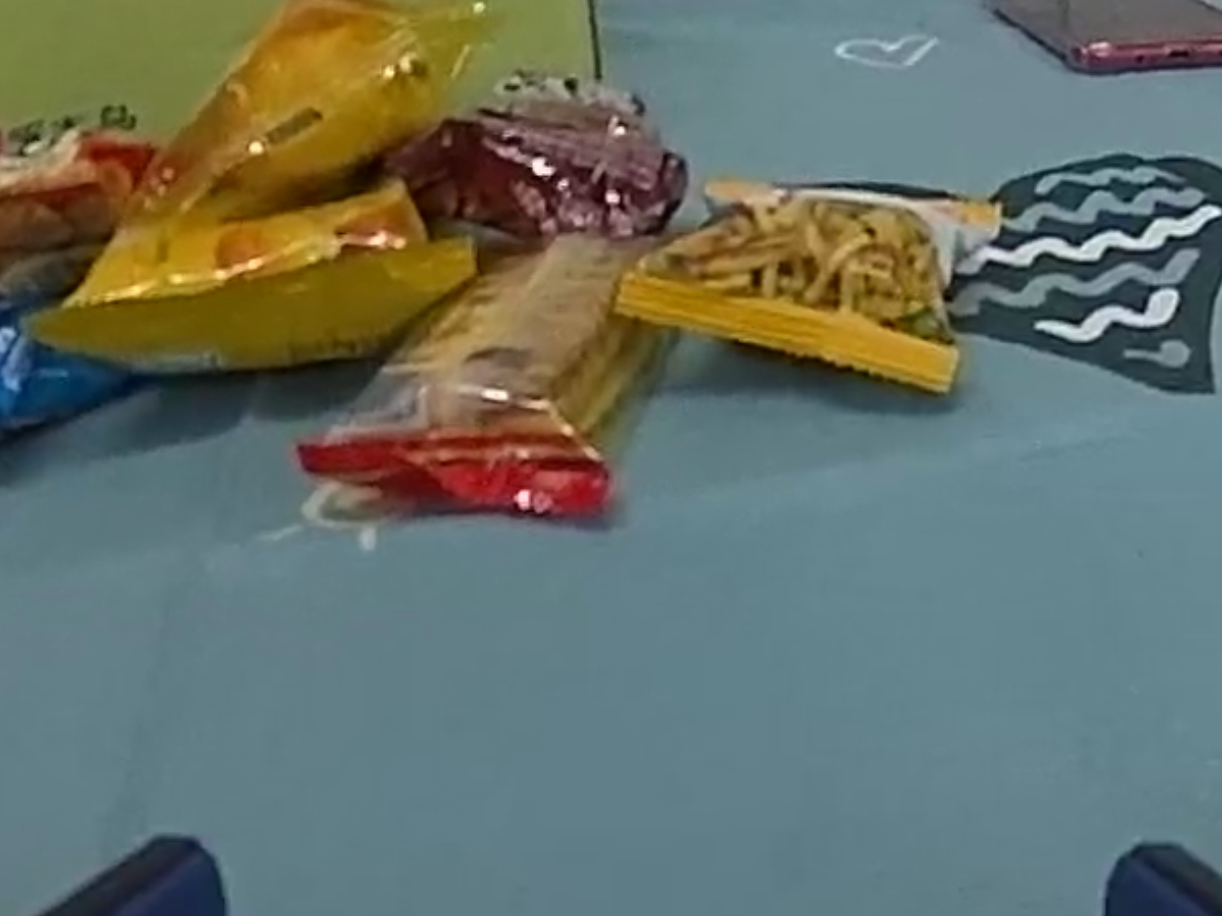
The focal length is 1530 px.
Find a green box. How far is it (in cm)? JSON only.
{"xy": [113, 33], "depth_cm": 45.7}
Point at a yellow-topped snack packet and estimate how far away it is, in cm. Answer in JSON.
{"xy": [839, 280], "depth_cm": 29.0}
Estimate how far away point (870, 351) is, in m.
0.29
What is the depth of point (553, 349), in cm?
28.5
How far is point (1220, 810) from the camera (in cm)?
17.9
